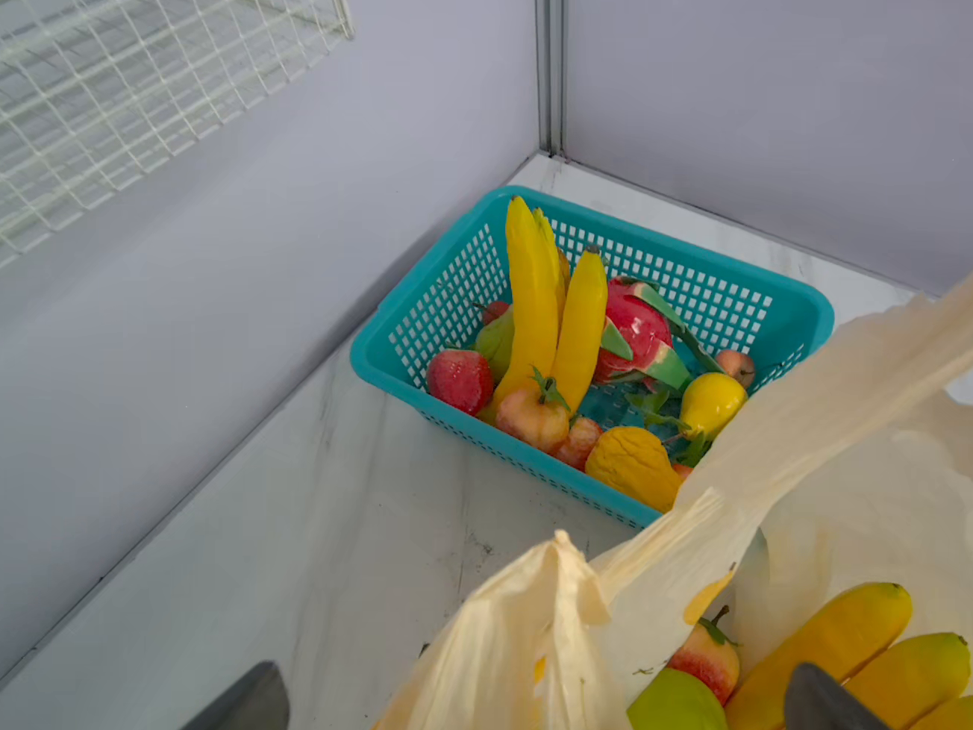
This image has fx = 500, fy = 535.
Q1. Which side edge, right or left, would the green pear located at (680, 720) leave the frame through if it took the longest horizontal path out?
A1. left

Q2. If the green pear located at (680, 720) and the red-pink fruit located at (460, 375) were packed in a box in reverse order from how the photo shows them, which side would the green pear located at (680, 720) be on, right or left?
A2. left

